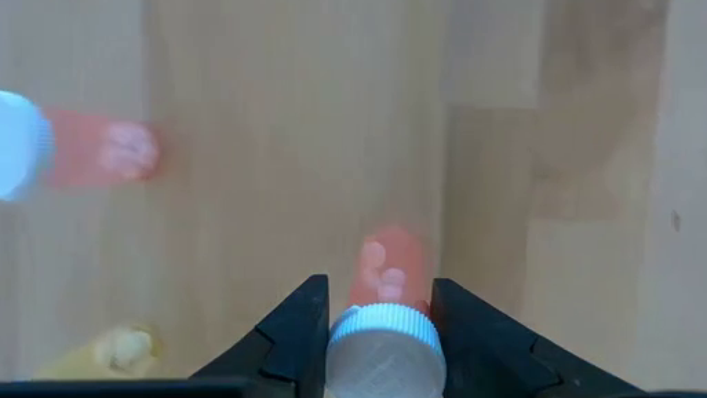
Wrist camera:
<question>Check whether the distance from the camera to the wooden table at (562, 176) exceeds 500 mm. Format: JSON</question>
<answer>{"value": false}</answer>
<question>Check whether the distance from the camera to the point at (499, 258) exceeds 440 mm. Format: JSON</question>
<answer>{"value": false}</answer>
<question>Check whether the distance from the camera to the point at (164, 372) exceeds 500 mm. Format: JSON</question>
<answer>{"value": false}</answer>
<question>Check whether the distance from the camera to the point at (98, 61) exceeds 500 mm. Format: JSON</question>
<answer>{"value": false}</answer>
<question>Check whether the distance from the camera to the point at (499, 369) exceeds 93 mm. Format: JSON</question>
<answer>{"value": false}</answer>
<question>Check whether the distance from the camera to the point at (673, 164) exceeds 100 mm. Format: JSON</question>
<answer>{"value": true}</answer>
